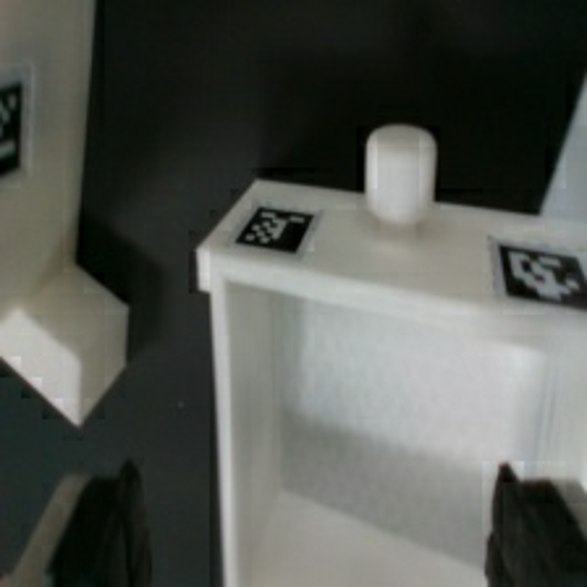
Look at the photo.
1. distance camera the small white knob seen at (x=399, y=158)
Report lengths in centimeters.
Around 11.3 centimeters.
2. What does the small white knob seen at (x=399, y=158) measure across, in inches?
Around 0.7 inches.
